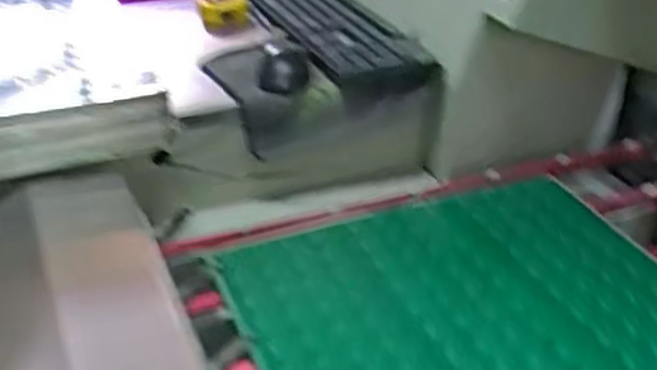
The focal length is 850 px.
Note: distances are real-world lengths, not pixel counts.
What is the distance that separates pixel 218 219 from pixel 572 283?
16.83 inches

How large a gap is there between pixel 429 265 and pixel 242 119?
0.920ft

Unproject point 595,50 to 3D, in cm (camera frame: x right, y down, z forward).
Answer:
(31.5, -15.9, 99.0)

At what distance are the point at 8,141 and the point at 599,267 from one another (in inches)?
22.17

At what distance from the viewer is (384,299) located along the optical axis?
75.3cm

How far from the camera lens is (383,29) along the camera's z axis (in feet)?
3.644

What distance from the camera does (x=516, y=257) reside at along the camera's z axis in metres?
0.817

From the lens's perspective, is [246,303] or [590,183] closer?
[246,303]

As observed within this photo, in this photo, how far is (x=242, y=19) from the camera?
3.835ft

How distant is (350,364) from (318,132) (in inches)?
13.52

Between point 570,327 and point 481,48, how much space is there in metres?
0.368

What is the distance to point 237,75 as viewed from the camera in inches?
41.65

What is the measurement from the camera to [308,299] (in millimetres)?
760

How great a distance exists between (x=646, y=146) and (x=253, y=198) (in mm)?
499

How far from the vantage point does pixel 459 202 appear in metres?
0.921

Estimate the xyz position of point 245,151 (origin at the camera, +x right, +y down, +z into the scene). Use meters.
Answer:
(-0.094, -0.038, 0.959)

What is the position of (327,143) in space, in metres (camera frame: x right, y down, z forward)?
(-0.001, -0.048, 0.977)

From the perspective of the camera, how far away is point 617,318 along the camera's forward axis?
74.3 centimetres

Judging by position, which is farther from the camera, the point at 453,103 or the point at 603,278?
the point at 453,103

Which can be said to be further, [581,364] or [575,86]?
[575,86]

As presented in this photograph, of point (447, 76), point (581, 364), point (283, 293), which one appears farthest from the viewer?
point (447, 76)

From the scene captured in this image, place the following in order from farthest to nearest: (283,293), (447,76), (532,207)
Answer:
(447,76), (532,207), (283,293)

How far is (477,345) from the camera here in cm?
72.4
